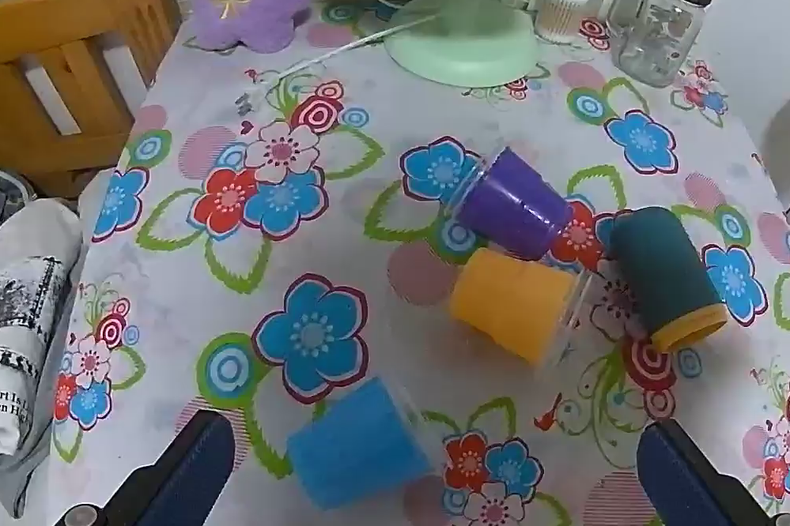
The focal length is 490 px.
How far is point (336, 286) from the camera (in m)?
0.362
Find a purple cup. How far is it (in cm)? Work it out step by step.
Pixel: (512, 204)
Opposite edges: (476, 178), (552, 245)
Apparent size = sqrt((552 - 476)^2 + (245 - 178)^2) = 101 px
True size: about 7.4 cm
Distance from the camera = focal length * true size / apparent size = 490 * 7.4 / 101 = 35.9 cm
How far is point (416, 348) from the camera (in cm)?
34.5
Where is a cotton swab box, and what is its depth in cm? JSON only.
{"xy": [563, 6], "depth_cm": 48.3}
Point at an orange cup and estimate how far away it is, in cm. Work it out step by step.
Pixel: (512, 302)
Opposite edges: (461, 270), (561, 324)
Apparent size = sqrt((561 - 461)^2 + (324 - 270)^2) = 114 px
True size: about 7.5 cm
Distance from the camera = focal length * true size / apparent size = 490 * 7.5 / 114 = 32.2 cm
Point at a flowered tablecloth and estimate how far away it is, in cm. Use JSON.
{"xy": [349, 137], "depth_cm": 43.1}
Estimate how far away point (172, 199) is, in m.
0.387
